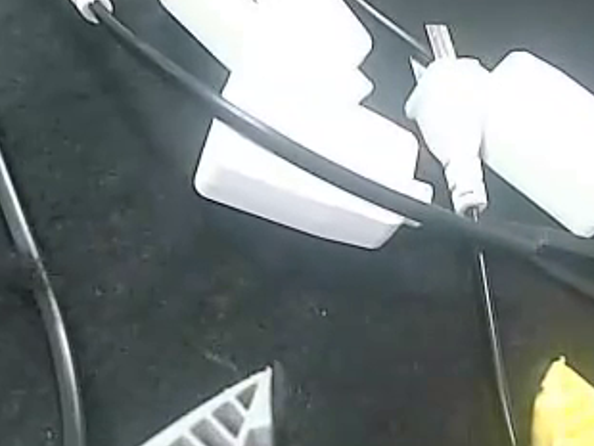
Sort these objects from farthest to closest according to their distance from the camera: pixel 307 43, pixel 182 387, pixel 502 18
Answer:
1. pixel 502 18
2. pixel 307 43
3. pixel 182 387

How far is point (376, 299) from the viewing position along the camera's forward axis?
0.208m

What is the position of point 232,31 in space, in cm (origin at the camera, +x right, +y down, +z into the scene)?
(-1.5, -4.5, 21.2)

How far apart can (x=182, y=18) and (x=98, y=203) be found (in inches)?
2.02

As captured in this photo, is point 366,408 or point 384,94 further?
point 384,94

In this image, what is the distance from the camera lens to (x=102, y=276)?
0.196 meters

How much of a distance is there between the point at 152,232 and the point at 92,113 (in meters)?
0.033

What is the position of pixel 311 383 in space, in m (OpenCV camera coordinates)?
(0.003, 0.036, 0.196)

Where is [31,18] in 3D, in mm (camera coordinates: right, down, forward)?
(-64, -49, 221)

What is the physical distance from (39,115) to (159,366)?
0.066 m

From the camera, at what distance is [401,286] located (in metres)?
0.211

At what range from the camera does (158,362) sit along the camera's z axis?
19.1 centimetres

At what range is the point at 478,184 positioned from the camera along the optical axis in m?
0.207

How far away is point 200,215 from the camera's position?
8.18 inches

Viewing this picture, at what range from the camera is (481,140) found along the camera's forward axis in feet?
0.727

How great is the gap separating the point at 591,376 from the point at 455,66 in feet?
0.280

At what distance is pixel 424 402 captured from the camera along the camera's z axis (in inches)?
7.87

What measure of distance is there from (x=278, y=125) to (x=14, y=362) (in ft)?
0.250

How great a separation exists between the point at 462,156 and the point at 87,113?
0.295ft

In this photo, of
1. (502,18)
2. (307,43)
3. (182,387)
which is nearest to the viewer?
(182,387)

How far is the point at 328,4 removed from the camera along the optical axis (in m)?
0.217

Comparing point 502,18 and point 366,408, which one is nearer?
point 366,408

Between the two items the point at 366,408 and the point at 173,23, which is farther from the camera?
the point at 173,23
